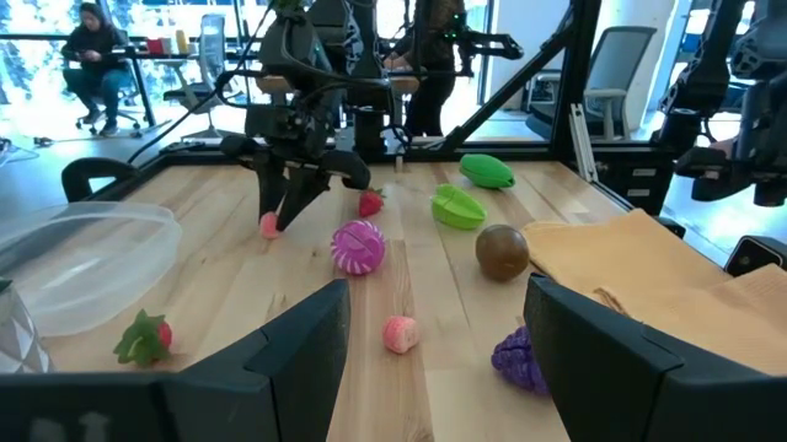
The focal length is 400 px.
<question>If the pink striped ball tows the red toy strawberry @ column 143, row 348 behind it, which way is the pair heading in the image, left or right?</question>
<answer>right</answer>
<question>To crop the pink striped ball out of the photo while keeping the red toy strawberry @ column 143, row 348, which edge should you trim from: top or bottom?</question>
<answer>top</answer>
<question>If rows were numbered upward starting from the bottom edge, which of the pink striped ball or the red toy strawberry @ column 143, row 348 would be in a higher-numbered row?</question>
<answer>the pink striped ball</answer>
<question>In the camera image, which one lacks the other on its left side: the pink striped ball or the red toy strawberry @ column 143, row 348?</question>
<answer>the red toy strawberry</answer>
